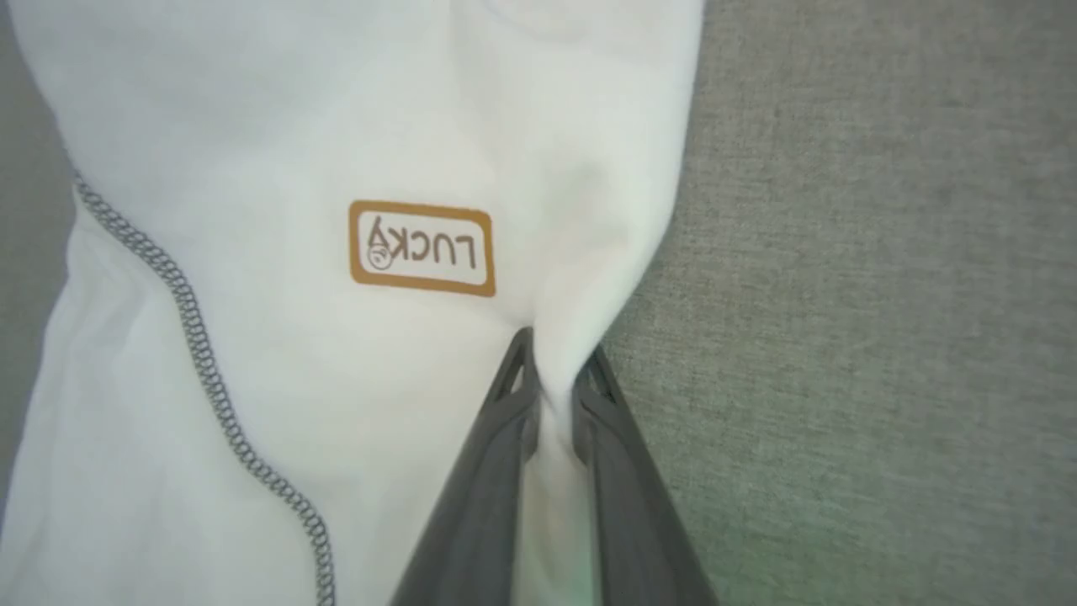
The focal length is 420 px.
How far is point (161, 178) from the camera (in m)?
0.124
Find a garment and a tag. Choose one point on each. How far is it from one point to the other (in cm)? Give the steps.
Garment: at (336, 168), depth: about 11.7 cm
Tag: at (421, 247), depth: about 10.8 cm
Difference across the image: about 3.6 cm
Depth difference = 11.7 - 10.8 = 0.9 cm
Distance = sqrt(difference across the image^2 + depth difference^2) = sqrt(3.6^2 + 0.9^2) = 3.7 cm
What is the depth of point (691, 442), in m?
0.094
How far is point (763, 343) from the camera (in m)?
0.092
